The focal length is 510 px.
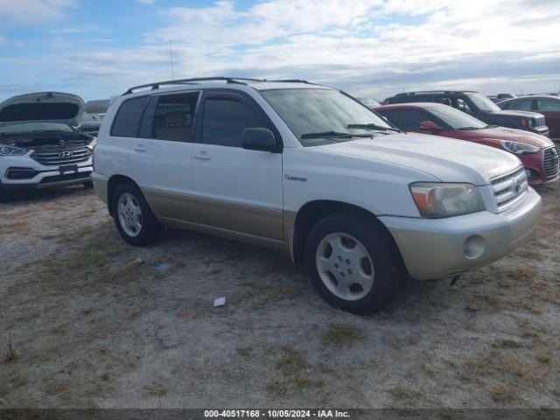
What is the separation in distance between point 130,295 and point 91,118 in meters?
13.5

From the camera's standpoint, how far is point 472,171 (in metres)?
3.72

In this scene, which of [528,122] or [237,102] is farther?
[528,122]

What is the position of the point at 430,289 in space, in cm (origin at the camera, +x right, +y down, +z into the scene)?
(129, 68, 440)

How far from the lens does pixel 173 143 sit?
206 inches

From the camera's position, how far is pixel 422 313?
3.97 metres

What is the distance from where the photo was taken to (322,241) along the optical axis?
4020 mm

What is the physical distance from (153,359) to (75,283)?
1.93m

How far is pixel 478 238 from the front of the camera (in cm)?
351

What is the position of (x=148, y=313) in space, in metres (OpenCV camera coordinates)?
(-1.08, 0.85, 4.21)

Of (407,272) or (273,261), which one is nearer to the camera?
(407,272)

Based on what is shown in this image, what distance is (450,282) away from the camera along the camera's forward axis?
4.52 metres

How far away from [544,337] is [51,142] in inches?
353

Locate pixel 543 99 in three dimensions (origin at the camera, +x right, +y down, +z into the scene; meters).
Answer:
(7.51, -3.15, 14.65)

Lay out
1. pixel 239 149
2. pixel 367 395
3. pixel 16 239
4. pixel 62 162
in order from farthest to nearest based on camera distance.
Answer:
1. pixel 62 162
2. pixel 16 239
3. pixel 239 149
4. pixel 367 395

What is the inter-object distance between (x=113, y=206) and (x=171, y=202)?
118cm

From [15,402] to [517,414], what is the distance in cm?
286

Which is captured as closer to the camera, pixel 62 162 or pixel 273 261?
pixel 273 261

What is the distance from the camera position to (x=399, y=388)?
3.02 metres

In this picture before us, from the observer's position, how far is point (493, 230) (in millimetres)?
3559

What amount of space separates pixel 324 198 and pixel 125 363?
183 cm

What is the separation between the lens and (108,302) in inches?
177

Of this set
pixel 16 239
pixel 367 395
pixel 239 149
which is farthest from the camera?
pixel 16 239
